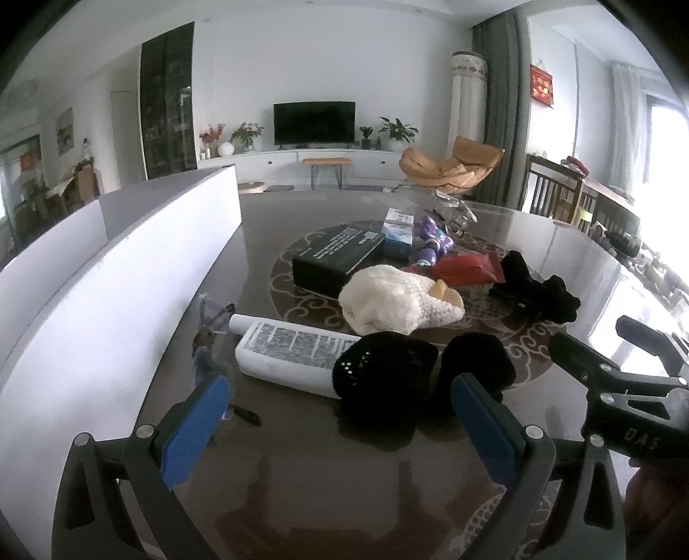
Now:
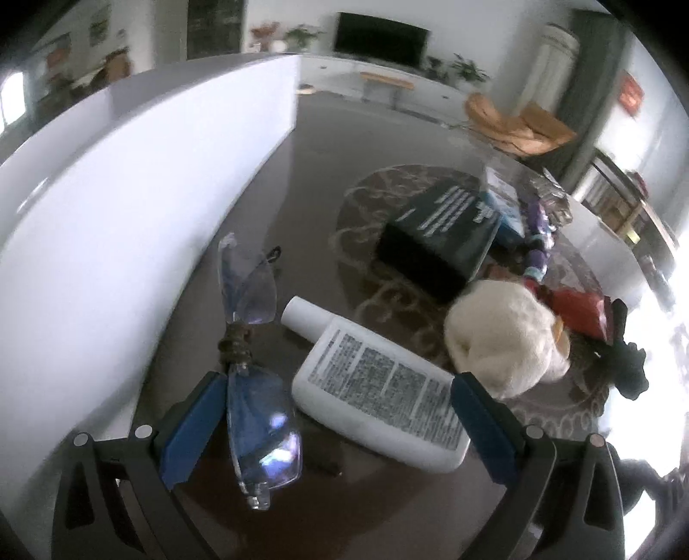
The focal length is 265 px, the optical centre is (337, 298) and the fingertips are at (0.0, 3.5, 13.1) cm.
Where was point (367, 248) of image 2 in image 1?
[292, 282]
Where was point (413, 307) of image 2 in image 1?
[324, 306]
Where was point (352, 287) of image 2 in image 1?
[281, 304]
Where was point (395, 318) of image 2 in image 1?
[311, 313]
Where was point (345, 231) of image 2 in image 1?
[277, 277]
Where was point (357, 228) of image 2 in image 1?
[286, 273]
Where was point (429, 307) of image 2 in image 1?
[334, 303]
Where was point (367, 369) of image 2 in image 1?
[279, 338]
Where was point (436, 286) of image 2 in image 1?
[329, 286]
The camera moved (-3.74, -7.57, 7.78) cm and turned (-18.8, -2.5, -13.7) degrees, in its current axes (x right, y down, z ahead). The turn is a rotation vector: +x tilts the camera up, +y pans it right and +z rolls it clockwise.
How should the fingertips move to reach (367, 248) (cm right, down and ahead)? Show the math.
Same point in image 1: (292, 282)
Lens distortion: small
Without the rotation = (292, 282) rotated by (18.8, 2.5, 13.7) degrees = (317, 181)
Parallax in y = 181 − 248 = -67 px
Pixels from centre = 181 − 298 = -117 px
Depth = (focal length × move down − pixels from centre × move ahead) ÷ parallax = (265 × (-7.57) − (-117) × 7.78) ÷ (-67) = (-2006.05 − (-910.26)) ÷ (-67) = -1095.79 ÷ (-67) = 16.4 cm
Right of the camera = (x − centre x) × depth ÷ focal length = (367 − 337) × 16.4 ÷ 265 = 1.9 cm
Down from the camera = (y − centre y) × depth ÷ focal length = (248 − 298) × 16.4 ÷ 265 = -3.1 cm
Offset = (right, down, depth) − fingertips = (1.9, -3.1, 16.4) − (0.0, 3.5, 13.1) = (1.9, -6.6, 3.3) cm
Would the fingertips close on that exact spot? no
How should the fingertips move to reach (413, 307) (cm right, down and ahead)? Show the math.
Same point in image 1: (324, 306)
Lens distortion: small
Without the rotation = (324, 306) rotated by (18.8, 2.5, 13.7) degrees = (344, 215)
Parallax in y = 215 − 307 = -92 px
Pixels from centre = 215 − 298 = -83 px
Depth = (focal length × move down − pixels from centre × move ahead) ÷ parallax = (265 × (-7.57) − (-83) × 7.78) ÷ (-92) = (-2006.05 − (-645.74)) ÷ (-92) = -1360.31 ÷ (-92) = 14.8 cm
Right of the camera ≈ 4.4 cm
Down from the camera ≈ 0.5 cm
Offset = (right, down, depth) − fingertips = (4.4, 0.5, 14.8) − (0.0, 3.5, 13.1) = (4.4, -3.0, 1.7) cm
Would the fingertips close on that exact spot? no
